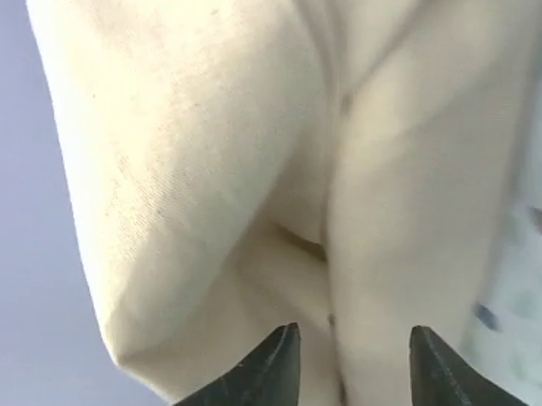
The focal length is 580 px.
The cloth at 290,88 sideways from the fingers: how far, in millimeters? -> left 12
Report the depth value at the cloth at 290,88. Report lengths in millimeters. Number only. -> 111
